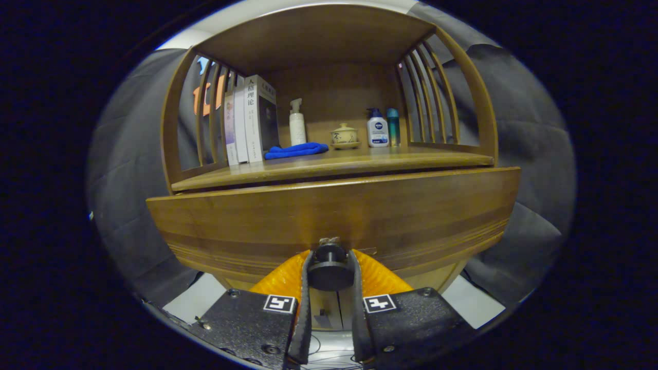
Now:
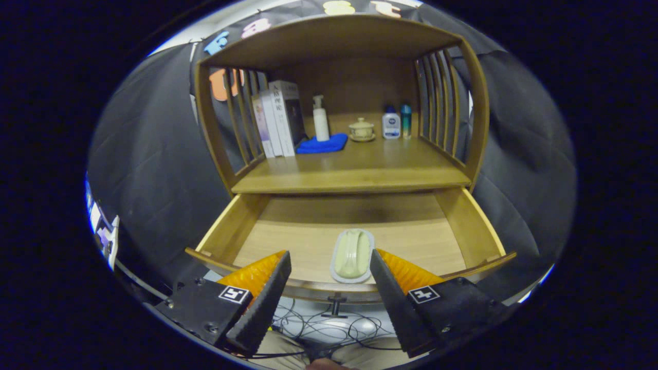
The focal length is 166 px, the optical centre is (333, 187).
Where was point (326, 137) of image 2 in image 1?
[302, 142]
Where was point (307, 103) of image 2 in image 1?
[283, 111]
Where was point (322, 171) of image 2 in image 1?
[293, 167]
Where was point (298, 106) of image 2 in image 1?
[273, 111]
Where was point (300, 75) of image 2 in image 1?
[280, 81]
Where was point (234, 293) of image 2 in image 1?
on the gripper
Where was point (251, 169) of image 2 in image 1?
[205, 171]
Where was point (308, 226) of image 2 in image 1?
hidden
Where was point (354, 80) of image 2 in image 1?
[335, 85]
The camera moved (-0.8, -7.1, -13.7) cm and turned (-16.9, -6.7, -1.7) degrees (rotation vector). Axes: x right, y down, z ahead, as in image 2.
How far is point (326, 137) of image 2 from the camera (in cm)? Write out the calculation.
Same point in image 1: (302, 142)
Lens distortion: too large to triangulate
Depth by eye ~ 54.4 cm
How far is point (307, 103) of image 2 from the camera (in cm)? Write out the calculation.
Same point in image 1: (283, 111)
Lens distortion: too large to triangulate
Depth by eye ~ 51.9 cm
